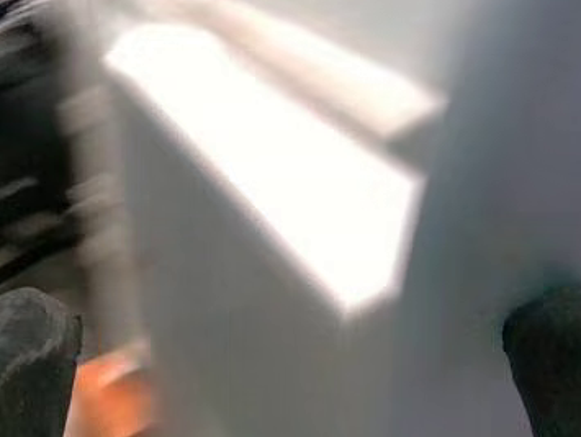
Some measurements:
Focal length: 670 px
the spot at (x=25, y=423) / the spot at (x=563, y=108) distance (cm) = 7.5
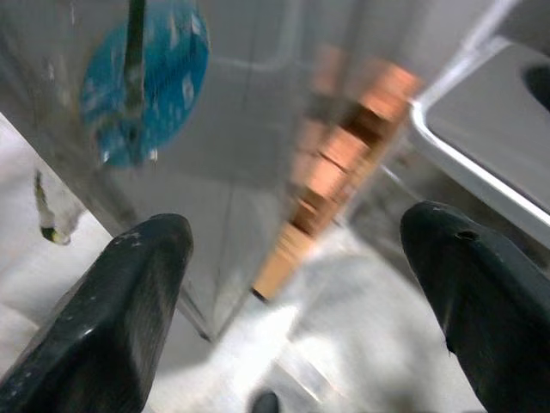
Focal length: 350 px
the spot at (x=458, y=145) / the spot at (x=450, y=134) distance (cm) = 2.5
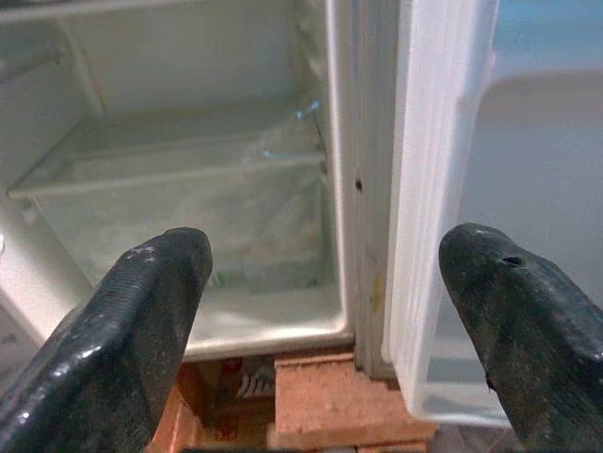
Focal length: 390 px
the spot at (x=395, y=87) / the spot at (x=135, y=225) distance (cm) = 37.8
